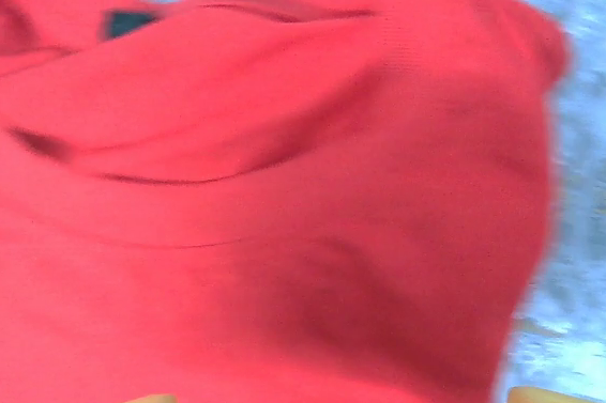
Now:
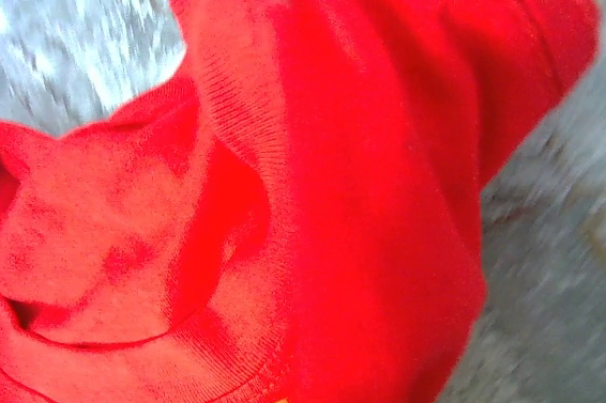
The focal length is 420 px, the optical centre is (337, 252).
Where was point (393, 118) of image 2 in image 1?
out of view
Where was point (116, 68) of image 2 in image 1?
out of view
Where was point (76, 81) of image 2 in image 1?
out of view
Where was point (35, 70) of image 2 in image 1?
out of view
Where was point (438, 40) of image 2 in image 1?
out of view
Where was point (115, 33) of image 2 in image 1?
out of view
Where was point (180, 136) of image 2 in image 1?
out of view
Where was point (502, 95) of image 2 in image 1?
out of view
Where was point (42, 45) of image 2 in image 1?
out of view
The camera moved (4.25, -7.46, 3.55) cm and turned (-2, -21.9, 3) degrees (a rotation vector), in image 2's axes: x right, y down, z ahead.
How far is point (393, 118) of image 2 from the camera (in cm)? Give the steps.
Match in image 1: out of view, so can't triangulate
Estimated depth ≈ 7.7 cm
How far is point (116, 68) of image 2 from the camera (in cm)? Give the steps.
Match in image 1: out of view, so can't triangulate
Estimated depth ≈ 15.7 cm
